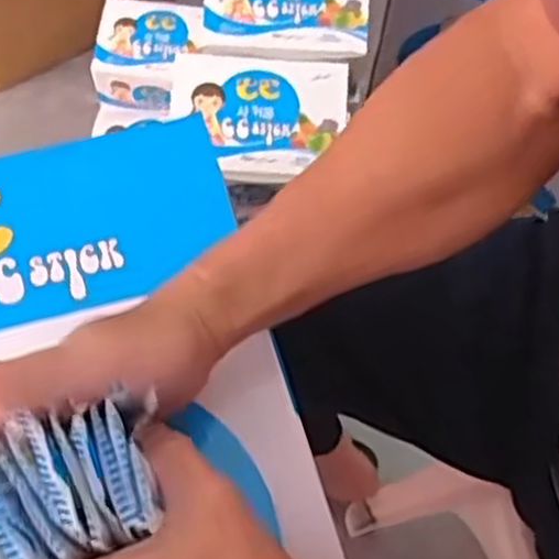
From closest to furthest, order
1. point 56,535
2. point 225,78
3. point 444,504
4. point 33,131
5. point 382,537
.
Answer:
point 56,535
point 225,78
point 444,504
point 382,537
point 33,131

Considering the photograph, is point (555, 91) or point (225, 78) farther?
point (225, 78)

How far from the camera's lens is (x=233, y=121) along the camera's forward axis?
67.0cm

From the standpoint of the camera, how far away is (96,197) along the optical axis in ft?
1.633

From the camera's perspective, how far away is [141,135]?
514 mm

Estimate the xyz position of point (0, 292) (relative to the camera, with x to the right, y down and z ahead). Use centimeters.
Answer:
(-15.9, 0.7, 47.2)

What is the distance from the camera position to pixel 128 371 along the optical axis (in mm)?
355

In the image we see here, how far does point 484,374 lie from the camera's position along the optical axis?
577 millimetres

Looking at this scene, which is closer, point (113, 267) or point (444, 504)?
point (113, 267)

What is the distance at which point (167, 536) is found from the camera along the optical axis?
35.0cm

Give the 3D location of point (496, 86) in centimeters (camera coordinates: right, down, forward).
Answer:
(10.3, -9.1, 41.1)

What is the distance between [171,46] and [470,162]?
23.69 inches

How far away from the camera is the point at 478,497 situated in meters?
0.697

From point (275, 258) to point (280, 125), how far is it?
11.16 inches

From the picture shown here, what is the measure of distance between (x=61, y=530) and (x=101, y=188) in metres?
0.230

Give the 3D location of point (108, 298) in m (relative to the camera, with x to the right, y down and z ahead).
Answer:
(-0.098, 0.011, 0.475)

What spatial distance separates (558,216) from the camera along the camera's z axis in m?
0.587

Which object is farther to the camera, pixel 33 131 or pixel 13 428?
pixel 33 131

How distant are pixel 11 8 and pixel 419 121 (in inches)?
34.58

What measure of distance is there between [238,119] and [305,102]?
0.055 metres

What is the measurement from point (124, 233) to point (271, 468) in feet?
0.526

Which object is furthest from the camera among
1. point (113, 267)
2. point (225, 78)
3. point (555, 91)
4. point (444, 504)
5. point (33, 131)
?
point (33, 131)

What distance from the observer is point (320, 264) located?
419 millimetres
